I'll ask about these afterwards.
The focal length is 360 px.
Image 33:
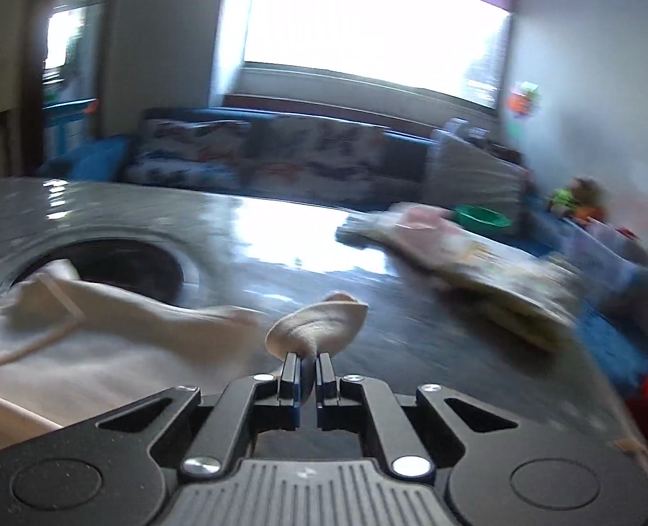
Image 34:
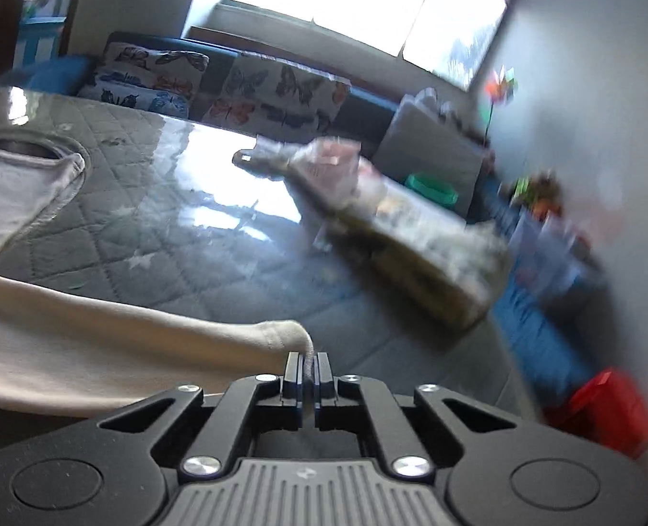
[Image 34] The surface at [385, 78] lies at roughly 2.32m from the camera.
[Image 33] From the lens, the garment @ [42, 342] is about 0.18m away.
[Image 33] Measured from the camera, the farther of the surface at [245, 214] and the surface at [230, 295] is the surface at [245, 214].
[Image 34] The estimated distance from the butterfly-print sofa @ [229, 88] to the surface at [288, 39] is 0.88m.
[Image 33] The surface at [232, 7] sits 1.68m from the camera.
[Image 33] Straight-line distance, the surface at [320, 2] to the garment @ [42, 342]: 2.87m.
